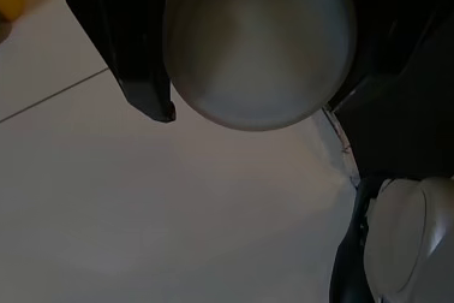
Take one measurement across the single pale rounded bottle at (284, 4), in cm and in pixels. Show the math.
Physical span ≈ 3.2 cm
Edge pixels: (166, 6), (352, 3)
Span in the image = √((352 - 166)² + (6 - 3)²) = 186 px
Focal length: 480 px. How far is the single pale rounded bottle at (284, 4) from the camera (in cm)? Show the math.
Distance from the camera = focal length × physical span / span in the image = 480 × 3.2 / 186 = 8.3 cm
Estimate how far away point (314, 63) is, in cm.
8.6
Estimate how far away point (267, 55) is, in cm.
8.6
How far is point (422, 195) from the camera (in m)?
0.260
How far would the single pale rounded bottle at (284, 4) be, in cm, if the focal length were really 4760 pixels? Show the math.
Distance from the camera = focal length × physical span / span in the image = 4760 × 3.2 / 186 = 81.9 cm
